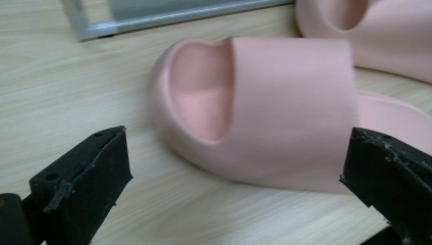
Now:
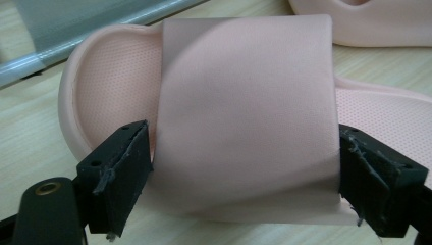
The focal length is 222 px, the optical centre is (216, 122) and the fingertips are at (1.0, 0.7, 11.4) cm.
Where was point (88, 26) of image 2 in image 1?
[152, 11]
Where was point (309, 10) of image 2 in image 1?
[314, 32]
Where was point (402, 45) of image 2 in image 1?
[379, 69]
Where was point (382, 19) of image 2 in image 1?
[363, 44]
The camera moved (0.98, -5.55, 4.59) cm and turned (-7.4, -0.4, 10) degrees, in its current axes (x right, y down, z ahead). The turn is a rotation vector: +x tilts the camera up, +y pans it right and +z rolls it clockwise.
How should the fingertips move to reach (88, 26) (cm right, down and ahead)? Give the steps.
In image 1: (152, 11)
Lens distortion: small
With the camera's turn undone = (152, 11) rotated by (7.4, 0.4, -10) degrees = (127, -13)
Disparity in x = 127 − 88 = 39 px
Pixels from centre = 127 − 216 = -89 px
Depth = (focal length × move right − pixels from centre × move ahead) / disparity = (222 × 0.98 − (-89) × 4.59) / 39 = (217.56 − (-408.51)) / 39 = 626.07 / 39 = 16.1 cm
Right of the camera ≈ -9.4 cm
Down from the camera ≈ -7.1 cm
Offset = (right, down, depth) − fingertips = (-9.4, -7.1, 16.1) − (1.0, 0.7, 11.4) = (-10.4, -7.8, 4.7) cm
Is that point where the fingertips would close? no
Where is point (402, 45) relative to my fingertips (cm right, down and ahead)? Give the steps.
In image 1: (379, 69)
Lens distortion: small
With the camera's turn undone = (379, 69) rotated by (7.4, 0.4, -10) degrees = (375, 8)
Disparity in y = 8 − 45 = -37 px
Pixels from centre = 8 − 122 = -114 px
Depth = (focal length × move down − pixels from centre × move ahead) / disparity = (222 × (-5.55) − (-114) × 4.59) / (-37) = (-1232.1 − (-523.26)) / (-37) = -708.84 / (-37) = 19.2 cm
Right of the camera ≈ 16.4 cm
Down from the camera ≈ -6.7 cm
Offset = (right, down, depth) − fingertips = (16.4, -6.7, 19.2) − (1.0, 0.7, 11.4) = (15.4, -7.4, 7.8) cm
Is that point where the fingertips would close? no
